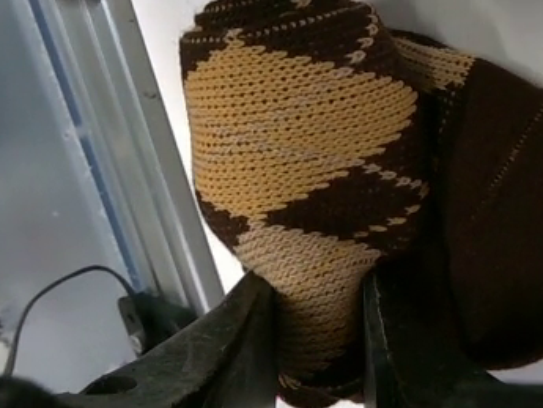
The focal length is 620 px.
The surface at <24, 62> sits 330 millimeters from the camera.
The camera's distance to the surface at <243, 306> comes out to 112 millimeters.
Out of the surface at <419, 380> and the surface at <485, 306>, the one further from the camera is the surface at <485, 306>.
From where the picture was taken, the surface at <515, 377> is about 147 millimeters away.
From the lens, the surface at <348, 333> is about 125 millimeters away.
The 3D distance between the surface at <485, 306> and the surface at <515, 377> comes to 40 millimeters.
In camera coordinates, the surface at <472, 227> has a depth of 116 millimeters.
